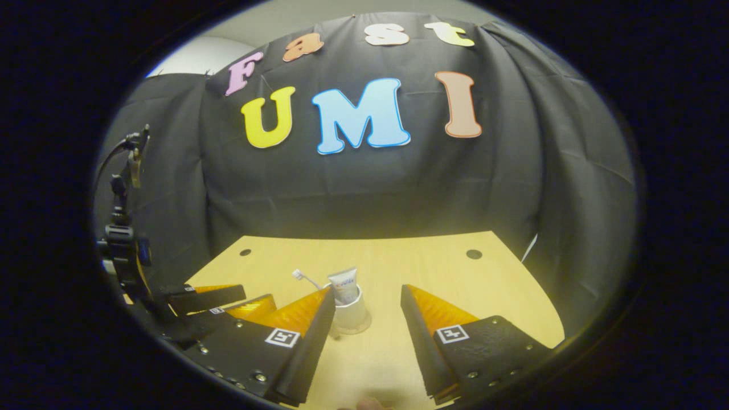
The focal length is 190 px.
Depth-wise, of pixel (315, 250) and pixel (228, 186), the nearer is pixel (315, 250).
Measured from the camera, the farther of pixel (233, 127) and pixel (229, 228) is pixel (229, 228).
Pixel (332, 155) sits 68.3 cm from the camera.
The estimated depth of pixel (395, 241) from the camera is 65.5 cm.
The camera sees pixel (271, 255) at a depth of 62.1 cm.
